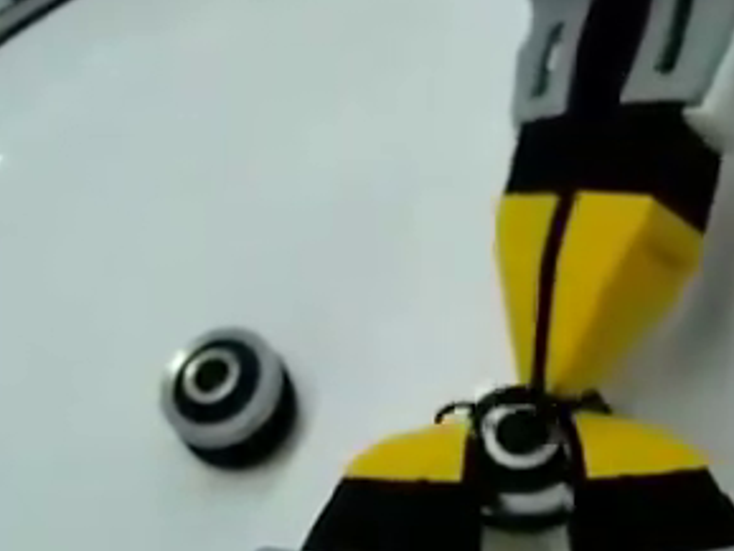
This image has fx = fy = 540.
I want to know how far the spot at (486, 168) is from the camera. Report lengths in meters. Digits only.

0.226

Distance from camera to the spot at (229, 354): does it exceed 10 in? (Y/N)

N

